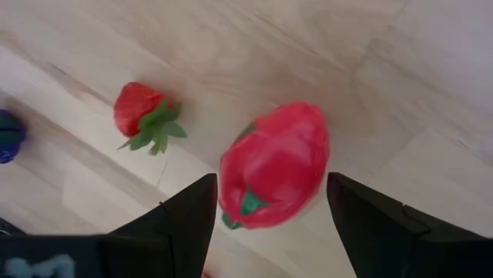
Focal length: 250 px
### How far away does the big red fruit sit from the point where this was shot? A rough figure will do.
100 millimetres

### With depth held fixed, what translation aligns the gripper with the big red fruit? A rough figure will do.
Right: 0 millimetres, up: 11 millimetres

